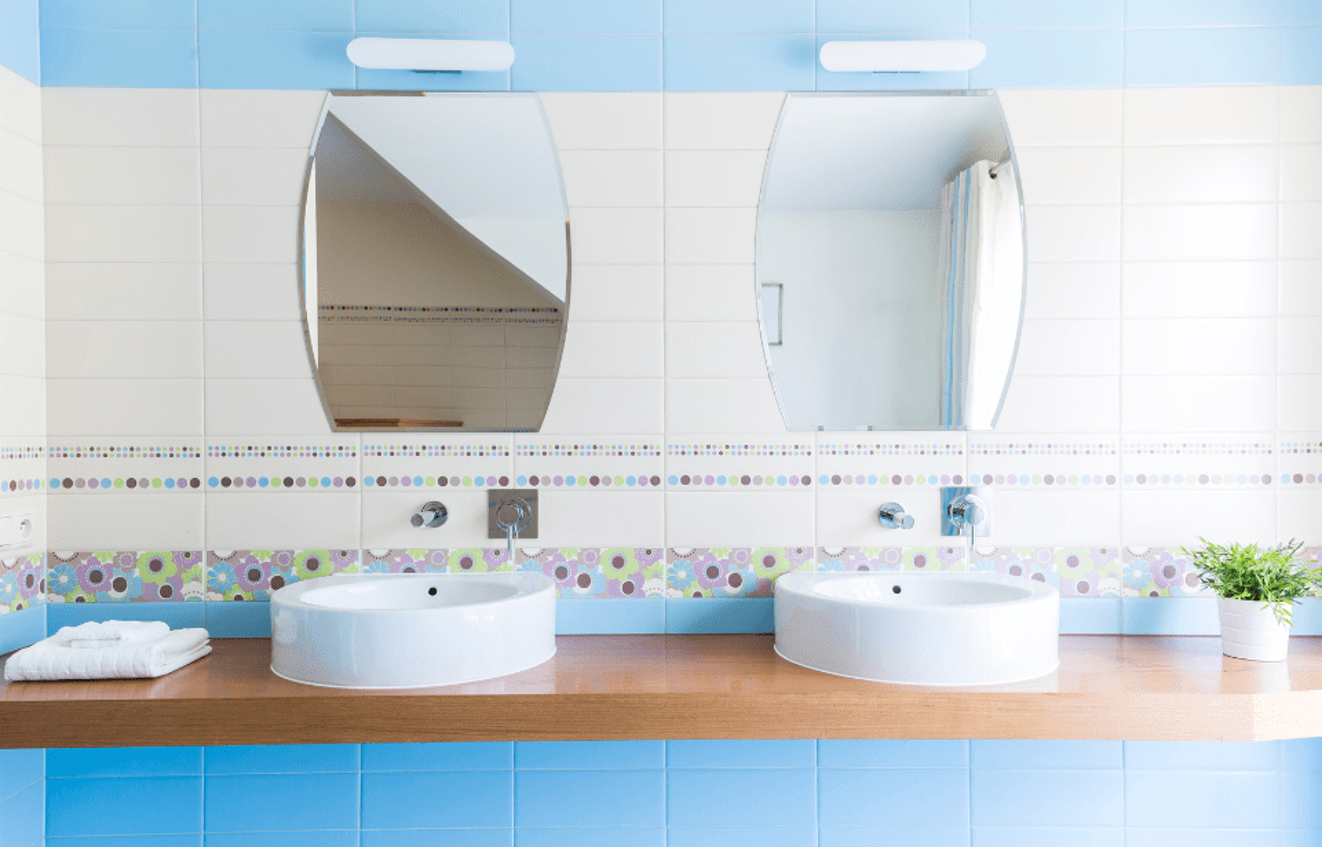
Using depth, how far is the folded white towel seen at (113, 634) from the white ceramic sink seen at (412, 628)? roughly 0.48 metres
please estimate depth for the folded white towel seen at (113, 634) roughly 1.38 metres
Camera-to-bathroom mirror seen at (891, 259) range? roughly 1.63 metres
how far is the bathroom mirror seen at (891, 259) from the white light fixture seen at (430, 54) in real life roughly 0.86 metres
How far away from the viewer does the white ceramic sink seen at (412, 628) sit? roughly 1.30 metres
How far away from the viewer does the white light fixture seen at (430, 54) sit? roughly 1.53 metres
What's nearer the camera in this picture, pixel (433, 226) or the round vessel sink seen at (919, 625)? the round vessel sink seen at (919, 625)
